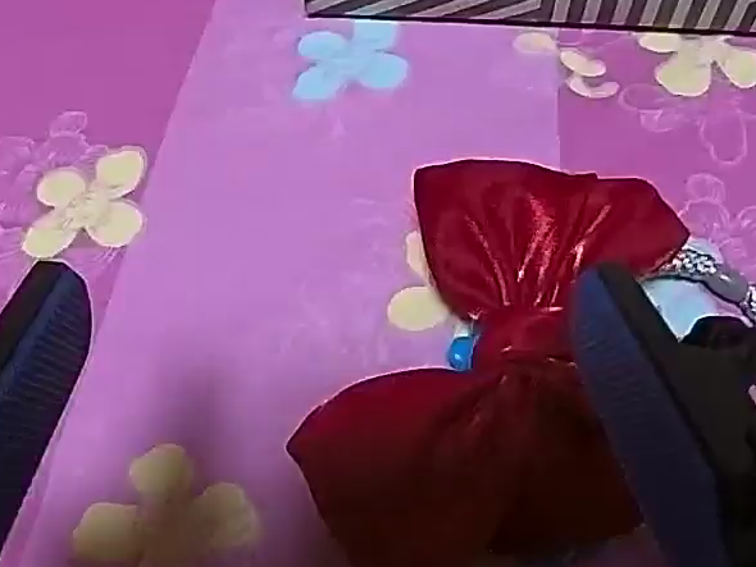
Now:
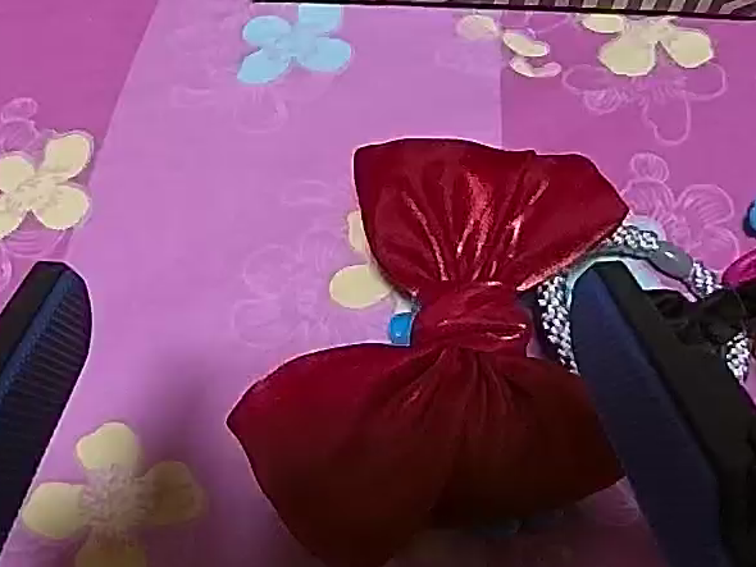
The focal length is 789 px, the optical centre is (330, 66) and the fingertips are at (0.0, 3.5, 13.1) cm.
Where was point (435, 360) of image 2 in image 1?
[497, 386]
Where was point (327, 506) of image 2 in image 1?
[384, 532]
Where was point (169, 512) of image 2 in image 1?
[224, 536]
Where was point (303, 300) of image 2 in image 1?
[361, 323]
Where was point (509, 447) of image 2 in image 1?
[569, 474]
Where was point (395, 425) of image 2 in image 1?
[455, 451]
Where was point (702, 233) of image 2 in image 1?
out of view
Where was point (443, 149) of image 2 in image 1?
[505, 171]
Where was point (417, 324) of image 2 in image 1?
[477, 349]
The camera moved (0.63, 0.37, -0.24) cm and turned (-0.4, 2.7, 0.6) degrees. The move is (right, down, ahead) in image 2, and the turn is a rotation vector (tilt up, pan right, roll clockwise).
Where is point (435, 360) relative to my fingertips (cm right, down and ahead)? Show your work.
Same point in image 1: (497, 386)
Lens distortion: too large to triangulate
Estimated depth ≈ 15.5 cm
Right of the camera ≈ 2.2 cm
Down from the camera ≈ 6.1 cm
Offset = (right, down, depth) − fingertips = (2.2, 6.1, 15.5) − (0.0, 3.5, 13.1) = (2.2, 2.6, 2.4) cm
Between the fingers? no
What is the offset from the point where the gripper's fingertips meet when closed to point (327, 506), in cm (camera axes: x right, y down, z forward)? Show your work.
Same point in image 1: (384, 532)
Lens distortion: too large to triangulate
Estimated depth ≈ 13.6 cm
Right of the camera ≈ -0.1 cm
Down from the camera ≈ 8.5 cm
Offset = (right, down, depth) − fingertips = (-0.1, 8.5, 13.6) − (0.0, 3.5, 13.1) = (-0.1, 5.0, 0.5) cm
Between the fingers? no
